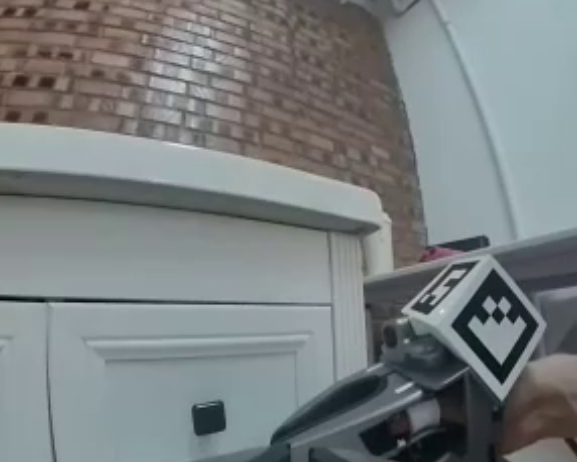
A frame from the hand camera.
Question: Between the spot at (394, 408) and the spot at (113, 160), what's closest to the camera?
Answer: the spot at (394, 408)

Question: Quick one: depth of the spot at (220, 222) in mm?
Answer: roughly 334mm

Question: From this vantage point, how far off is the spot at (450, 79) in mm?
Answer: roughly 1557mm

